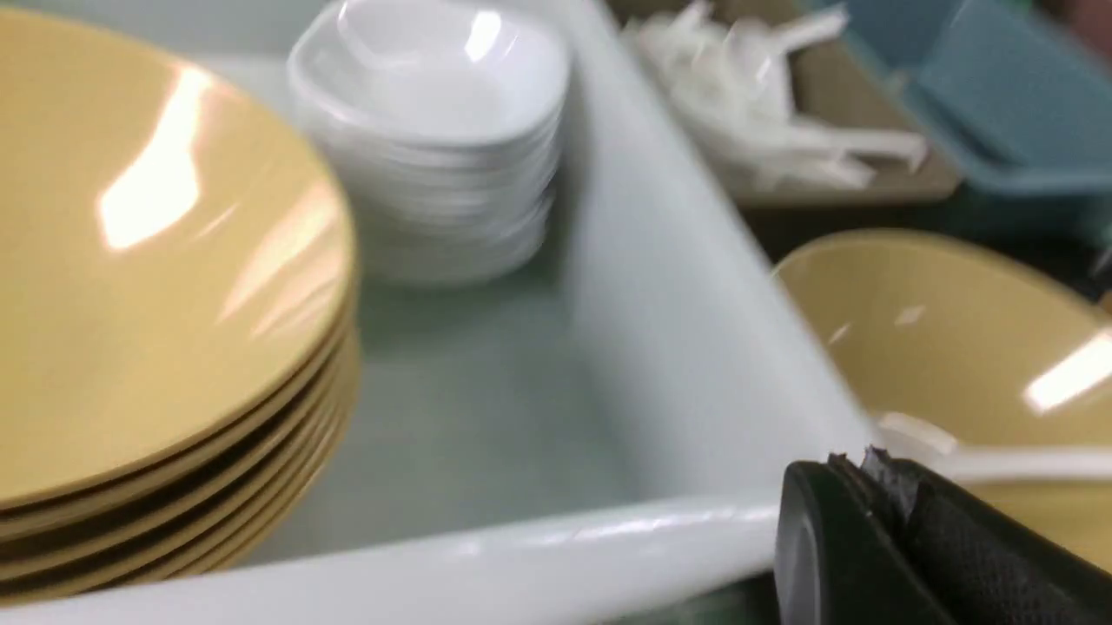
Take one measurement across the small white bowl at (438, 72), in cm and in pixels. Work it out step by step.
True span ≈ 13.0 cm
Edges: (289, 65), (568, 80)
Apparent span = √((568 - 289)² + (80 - 65)²) = 279 px
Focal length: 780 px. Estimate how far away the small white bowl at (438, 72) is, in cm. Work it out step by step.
Distance from the camera = focal length × true span / apparent span = 780 × 13.0 / 279 = 36.3 cm
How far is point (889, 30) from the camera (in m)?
0.72
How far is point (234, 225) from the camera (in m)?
0.29
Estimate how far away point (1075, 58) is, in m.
0.64
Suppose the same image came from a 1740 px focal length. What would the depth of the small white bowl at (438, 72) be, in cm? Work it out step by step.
Distance from the camera = focal length × true span / apparent span = 1740 × 13.0 / 279 = 81.1 cm
